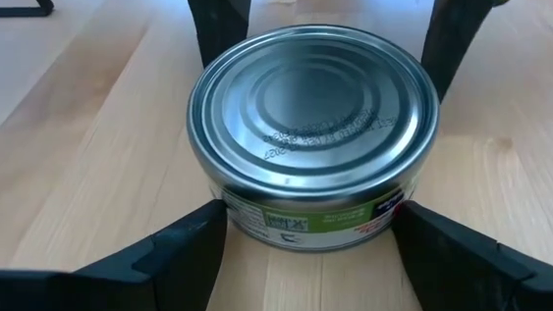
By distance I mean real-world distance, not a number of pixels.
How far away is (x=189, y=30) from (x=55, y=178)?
0.11 m

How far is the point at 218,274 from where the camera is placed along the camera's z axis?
103 mm

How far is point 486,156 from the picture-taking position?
120 mm

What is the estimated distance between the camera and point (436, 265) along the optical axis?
0.268 feet

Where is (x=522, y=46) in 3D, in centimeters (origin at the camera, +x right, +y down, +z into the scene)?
(12.5, -5.6, 15.9)

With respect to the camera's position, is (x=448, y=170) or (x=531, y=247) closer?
(x=531, y=247)

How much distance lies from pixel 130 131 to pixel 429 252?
0.430ft

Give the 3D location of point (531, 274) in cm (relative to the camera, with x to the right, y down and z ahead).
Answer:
(5.0, 2.3, 6.0)

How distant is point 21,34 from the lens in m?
0.22

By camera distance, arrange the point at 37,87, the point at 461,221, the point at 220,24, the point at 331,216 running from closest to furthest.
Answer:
1. the point at 331,216
2. the point at 461,221
3. the point at 220,24
4. the point at 37,87

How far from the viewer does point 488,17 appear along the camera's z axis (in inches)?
7.02

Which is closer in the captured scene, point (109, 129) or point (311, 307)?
point (311, 307)

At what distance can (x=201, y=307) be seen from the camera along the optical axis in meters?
0.08

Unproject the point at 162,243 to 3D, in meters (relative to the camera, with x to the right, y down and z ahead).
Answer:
(-0.025, 0.019, 0.070)

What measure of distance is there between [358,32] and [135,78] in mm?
121

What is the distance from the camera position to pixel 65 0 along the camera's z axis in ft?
0.79

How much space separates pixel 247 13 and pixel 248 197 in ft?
0.30

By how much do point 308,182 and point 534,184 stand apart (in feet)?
0.29

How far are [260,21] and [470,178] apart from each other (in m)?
0.15

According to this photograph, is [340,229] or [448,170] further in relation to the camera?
[448,170]

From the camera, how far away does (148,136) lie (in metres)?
0.14

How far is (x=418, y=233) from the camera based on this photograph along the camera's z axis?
0.295 ft

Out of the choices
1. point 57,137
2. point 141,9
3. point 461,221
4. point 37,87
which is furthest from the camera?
point 141,9
